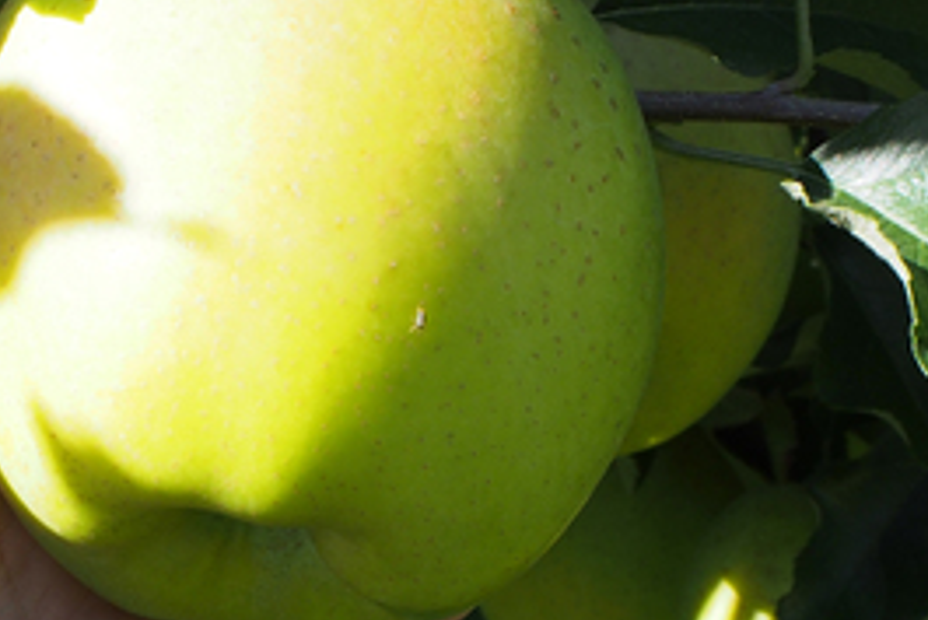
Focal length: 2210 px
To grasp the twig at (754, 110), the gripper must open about 4 millimetres.
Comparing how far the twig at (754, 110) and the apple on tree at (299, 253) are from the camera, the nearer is the apple on tree.
